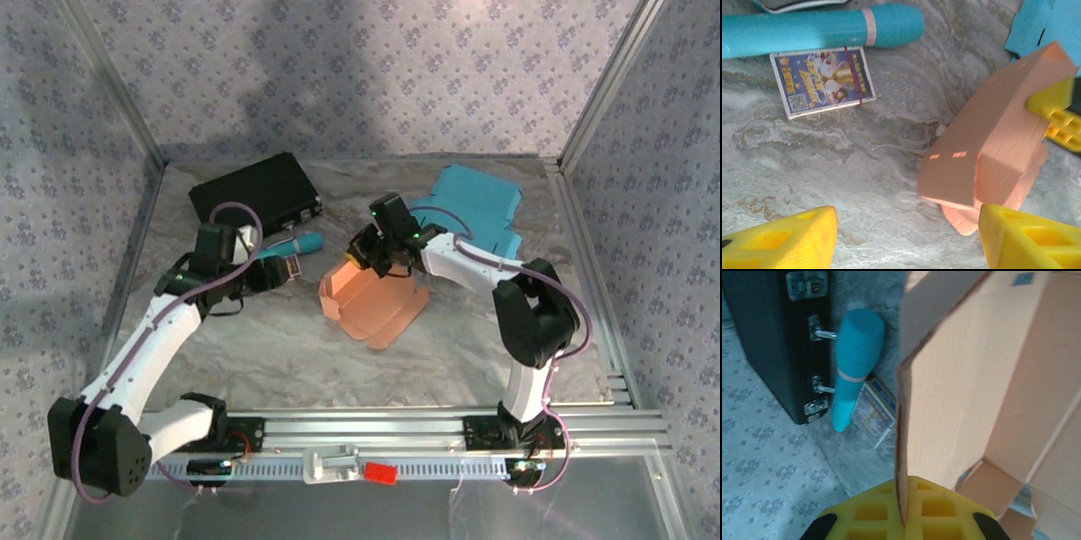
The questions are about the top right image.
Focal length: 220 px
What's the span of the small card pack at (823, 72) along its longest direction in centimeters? 8.8 centimeters
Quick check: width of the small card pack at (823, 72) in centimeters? 5.7 centimeters
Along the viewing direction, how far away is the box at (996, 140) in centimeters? 19.1 centimeters
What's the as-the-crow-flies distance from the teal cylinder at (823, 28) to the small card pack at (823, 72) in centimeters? 4.0 centimeters
